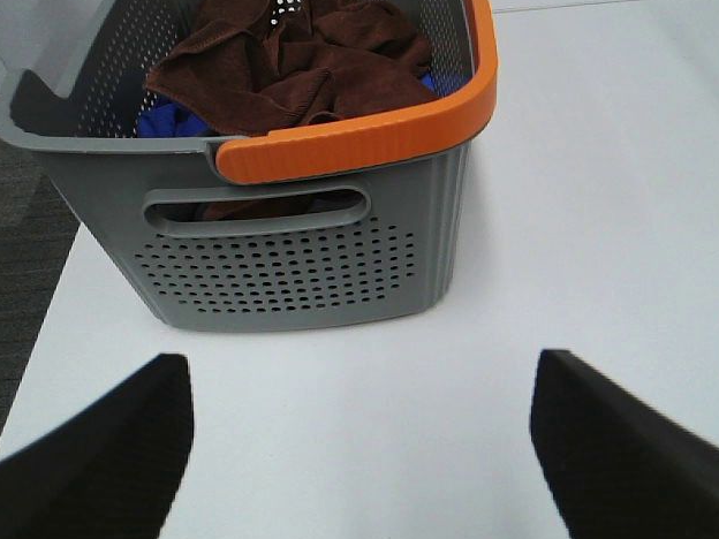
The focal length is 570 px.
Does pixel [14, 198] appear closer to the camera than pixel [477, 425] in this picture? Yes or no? no
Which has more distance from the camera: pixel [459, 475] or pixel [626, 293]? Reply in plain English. That would be pixel [626, 293].
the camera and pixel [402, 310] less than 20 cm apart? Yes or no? no
